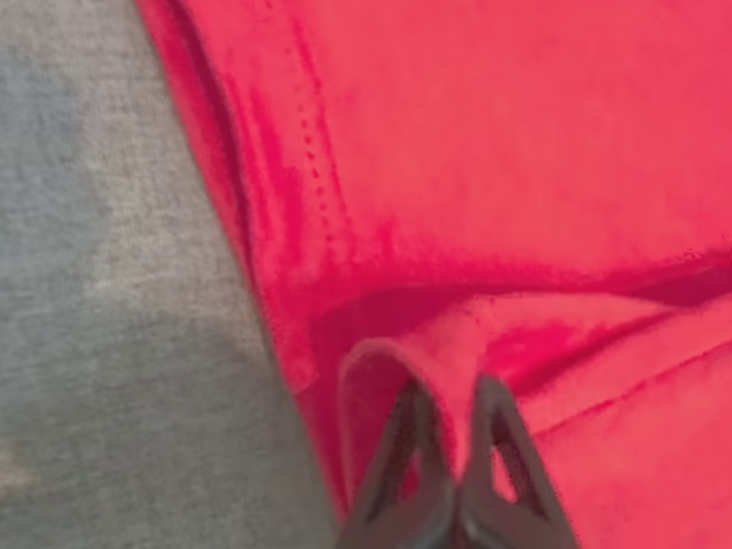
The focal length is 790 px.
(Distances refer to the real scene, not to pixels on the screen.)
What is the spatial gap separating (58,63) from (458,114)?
6.4 centimetres

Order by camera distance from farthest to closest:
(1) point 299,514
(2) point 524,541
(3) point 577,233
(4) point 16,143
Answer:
(3) point 577,233 > (1) point 299,514 > (4) point 16,143 > (2) point 524,541

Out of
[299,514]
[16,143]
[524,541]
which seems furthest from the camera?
[299,514]

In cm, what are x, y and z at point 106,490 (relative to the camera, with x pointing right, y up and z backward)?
(-3.7, -3.1, -11.8)

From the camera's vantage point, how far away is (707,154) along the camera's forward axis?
16.9 centimetres

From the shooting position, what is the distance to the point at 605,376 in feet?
0.476

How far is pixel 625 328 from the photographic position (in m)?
0.153

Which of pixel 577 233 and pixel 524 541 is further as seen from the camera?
pixel 577 233

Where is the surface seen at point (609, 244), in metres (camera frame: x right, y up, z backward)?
(0.050, 0.006, -0.160)

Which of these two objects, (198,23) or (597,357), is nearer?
(198,23)

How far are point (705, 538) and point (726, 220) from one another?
0.072 metres

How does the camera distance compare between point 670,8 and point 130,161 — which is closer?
point 130,161

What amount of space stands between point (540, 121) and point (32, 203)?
8.8cm

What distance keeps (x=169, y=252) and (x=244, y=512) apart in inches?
1.68

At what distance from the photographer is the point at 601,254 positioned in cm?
16.0

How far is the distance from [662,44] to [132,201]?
110 mm

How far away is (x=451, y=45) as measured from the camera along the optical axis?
0.138 meters

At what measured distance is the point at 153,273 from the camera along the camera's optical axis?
0.386 ft

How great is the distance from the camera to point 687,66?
16.3 cm

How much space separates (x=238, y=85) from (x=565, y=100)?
2.63 inches

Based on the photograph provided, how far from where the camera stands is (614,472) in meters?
0.148

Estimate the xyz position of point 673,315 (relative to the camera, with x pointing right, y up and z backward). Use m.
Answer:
(0.063, -0.008, -0.157)

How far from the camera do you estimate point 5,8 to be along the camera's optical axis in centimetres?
10.8
